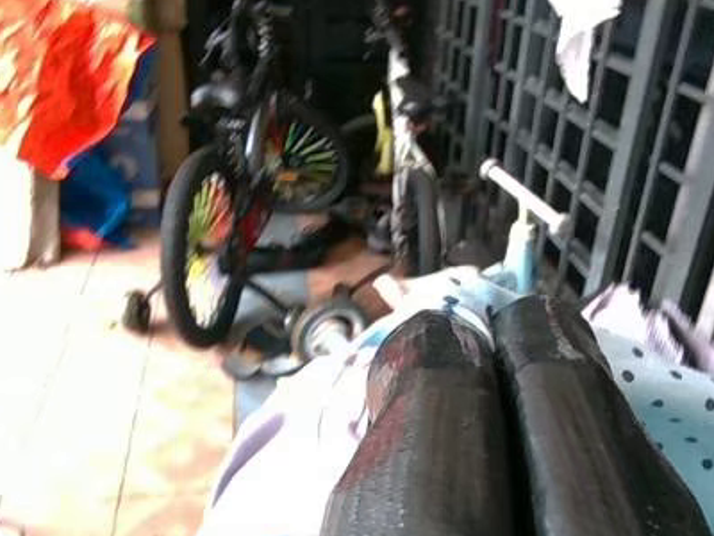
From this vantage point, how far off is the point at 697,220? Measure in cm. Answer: Around 105.4 cm.
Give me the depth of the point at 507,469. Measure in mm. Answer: Around 63 mm.
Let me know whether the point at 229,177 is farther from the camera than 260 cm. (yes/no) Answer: No.
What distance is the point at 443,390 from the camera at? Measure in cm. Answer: Around 6.9 cm.
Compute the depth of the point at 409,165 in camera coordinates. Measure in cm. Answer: Around 166.3 cm.
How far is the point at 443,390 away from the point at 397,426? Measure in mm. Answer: Around 7 mm.
